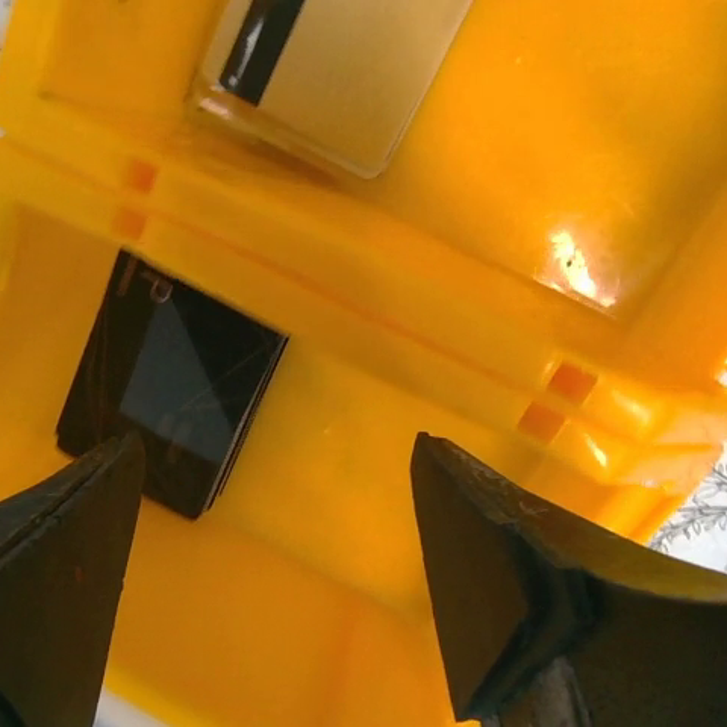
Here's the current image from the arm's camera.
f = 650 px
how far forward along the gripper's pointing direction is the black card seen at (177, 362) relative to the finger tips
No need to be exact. 2 in
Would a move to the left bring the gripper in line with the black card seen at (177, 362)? yes
